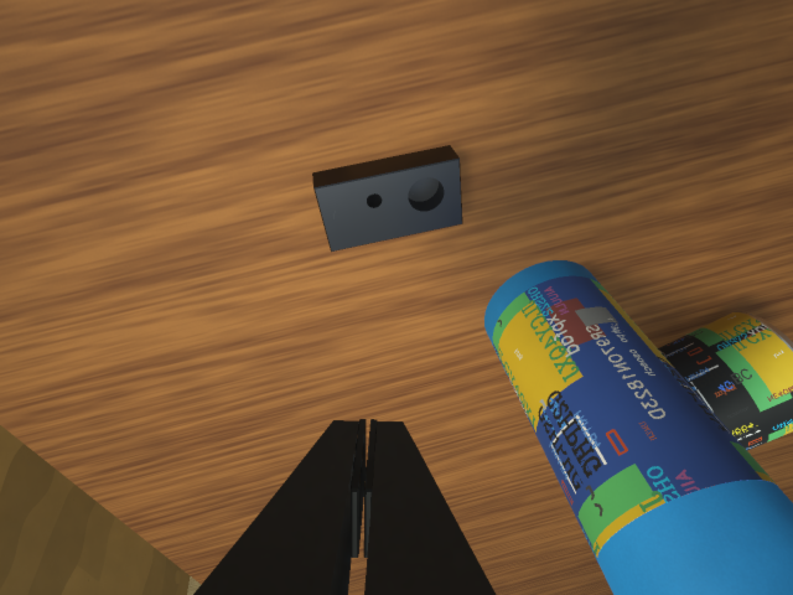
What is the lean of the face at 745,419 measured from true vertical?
Roughly 59°
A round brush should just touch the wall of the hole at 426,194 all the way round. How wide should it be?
Roughly 1.6 centimetres
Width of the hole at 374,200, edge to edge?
Roughly 0.7 centimetres
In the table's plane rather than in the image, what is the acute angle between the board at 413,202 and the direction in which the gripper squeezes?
Roughly 9°
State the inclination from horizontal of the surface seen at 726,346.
Roughly 86°
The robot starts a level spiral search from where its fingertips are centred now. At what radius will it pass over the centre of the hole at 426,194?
Roughly 4.0 centimetres
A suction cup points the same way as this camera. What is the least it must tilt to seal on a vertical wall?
Roughly 50°
